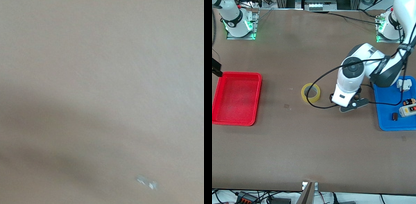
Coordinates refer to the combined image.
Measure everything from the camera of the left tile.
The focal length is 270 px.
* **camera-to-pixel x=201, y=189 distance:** 33.8 cm.
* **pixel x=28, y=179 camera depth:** 32.9 cm.
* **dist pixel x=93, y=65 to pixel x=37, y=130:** 10.3 cm.
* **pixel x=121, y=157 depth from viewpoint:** 33.2 cm.
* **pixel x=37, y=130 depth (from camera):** 32.6 cm.
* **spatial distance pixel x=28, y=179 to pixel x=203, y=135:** 22.2 cm.
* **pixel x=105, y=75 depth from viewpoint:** 32.5 cm.
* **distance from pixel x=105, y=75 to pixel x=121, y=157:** 10.1 cm.
